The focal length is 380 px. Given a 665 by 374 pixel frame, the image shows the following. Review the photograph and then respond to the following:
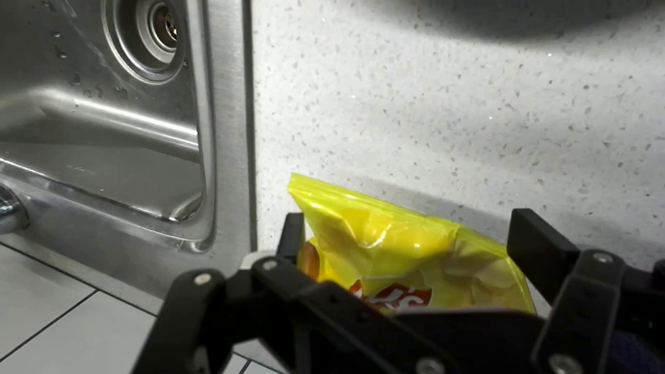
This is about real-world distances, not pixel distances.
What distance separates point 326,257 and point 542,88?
0.136 m

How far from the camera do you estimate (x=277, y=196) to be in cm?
26.6

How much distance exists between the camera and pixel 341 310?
8.9cm

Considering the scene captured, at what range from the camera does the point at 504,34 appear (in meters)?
0.174

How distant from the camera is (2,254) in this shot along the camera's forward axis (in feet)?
1.470

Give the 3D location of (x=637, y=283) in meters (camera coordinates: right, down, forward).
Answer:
(0.089, 0.029, 0.112)

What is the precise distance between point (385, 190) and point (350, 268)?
55 millimetres

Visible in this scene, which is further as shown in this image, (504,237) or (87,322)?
(87,322)

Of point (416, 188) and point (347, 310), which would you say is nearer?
point (347, 310)

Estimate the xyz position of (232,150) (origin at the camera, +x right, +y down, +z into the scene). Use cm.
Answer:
(-7.0, -2.5, 26.1)

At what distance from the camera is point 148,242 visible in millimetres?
337

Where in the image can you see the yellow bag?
(384, 239)

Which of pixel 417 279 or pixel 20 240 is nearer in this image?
pixel 417 279

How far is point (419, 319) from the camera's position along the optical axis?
3.71 inches

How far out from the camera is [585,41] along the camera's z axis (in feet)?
0.538

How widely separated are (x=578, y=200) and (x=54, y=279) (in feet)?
1.651

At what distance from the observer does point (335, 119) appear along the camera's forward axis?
0.738ft

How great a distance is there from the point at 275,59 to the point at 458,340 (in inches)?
7.37
